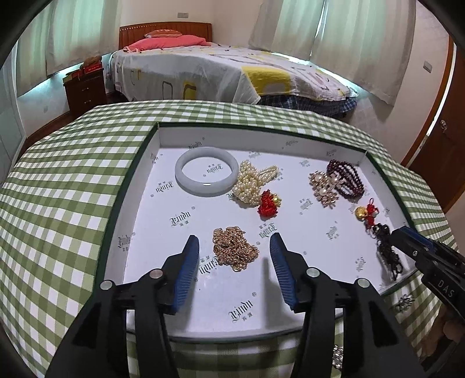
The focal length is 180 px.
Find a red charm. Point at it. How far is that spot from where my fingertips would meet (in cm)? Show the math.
Where the fingertips would meet: pixel (234, 241), depth: about 13.1 cm
Red charm: pixel (267, 209), depth: about 16.0 cm
Ahead = object depth - fingertip depth = 16.0 - 13.1 = 2.9 cm
Right of the fingertips: about 2.9 cm
Down from the fingertips: about -2.2 cm
Straight-line distance = sqrt(ahead^2 + right^2 + down^2) = sqrt(2.9^2 + 2.9^2 + (-2.2)^2) = 4.7 cm
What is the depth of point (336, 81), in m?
1.06
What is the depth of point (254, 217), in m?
0.16
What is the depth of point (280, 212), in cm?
17.1
